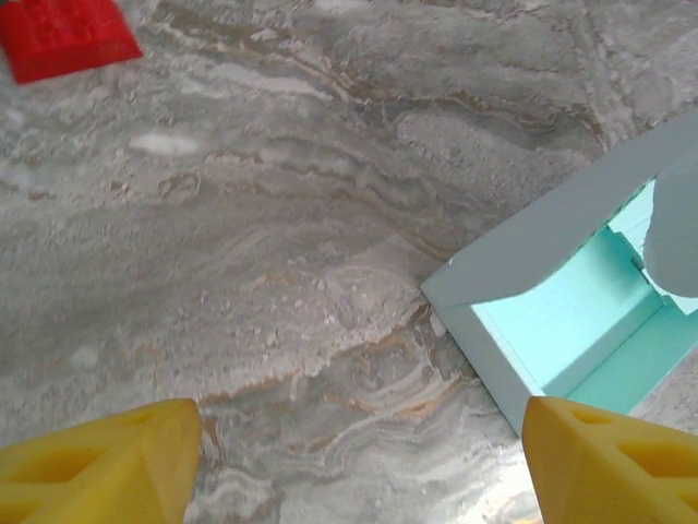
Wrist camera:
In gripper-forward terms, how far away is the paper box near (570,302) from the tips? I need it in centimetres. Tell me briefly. I'd say 16.0 centimetres.
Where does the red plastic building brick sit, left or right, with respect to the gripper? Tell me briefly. Should be left.
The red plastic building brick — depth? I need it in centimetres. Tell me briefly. 21.1 centimetres from the camera.
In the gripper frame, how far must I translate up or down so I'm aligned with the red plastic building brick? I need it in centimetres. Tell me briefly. Should be 8.1 centimetres up.
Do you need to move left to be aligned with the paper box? no
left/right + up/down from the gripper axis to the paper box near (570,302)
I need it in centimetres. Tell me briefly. It's 13.1 centimetres right and 6.4 centimetres down.
